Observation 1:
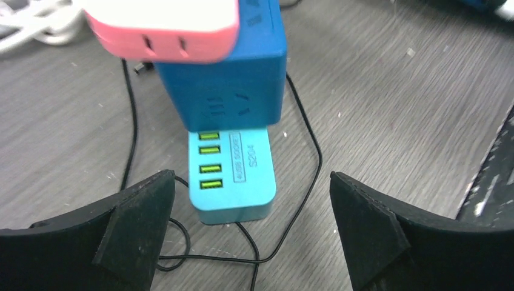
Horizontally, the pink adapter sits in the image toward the left.
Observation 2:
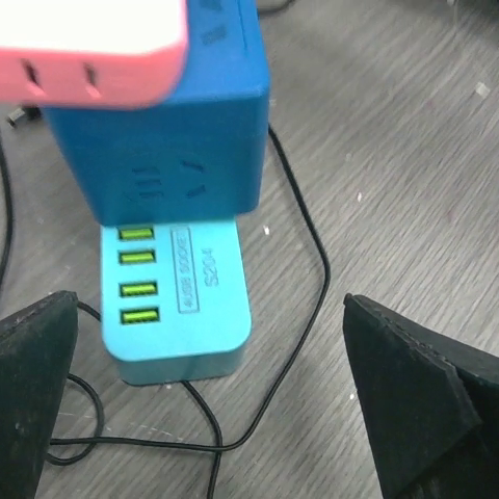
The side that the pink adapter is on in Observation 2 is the left.
